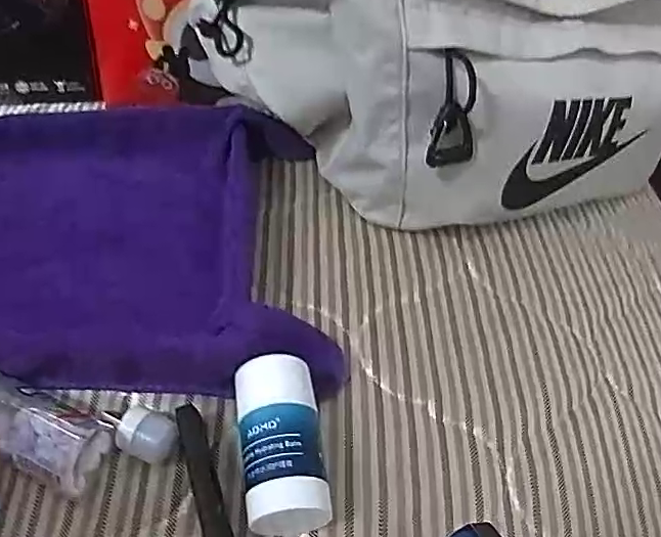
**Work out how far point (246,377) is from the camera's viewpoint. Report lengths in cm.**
28.0 cm

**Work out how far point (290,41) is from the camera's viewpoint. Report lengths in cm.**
36.1 cm

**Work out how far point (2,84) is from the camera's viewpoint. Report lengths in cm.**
46.9 cm

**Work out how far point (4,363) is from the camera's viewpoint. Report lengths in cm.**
27.1 cm

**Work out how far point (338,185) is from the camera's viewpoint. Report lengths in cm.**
40.8 cm

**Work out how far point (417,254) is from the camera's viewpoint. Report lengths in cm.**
39.8 cm

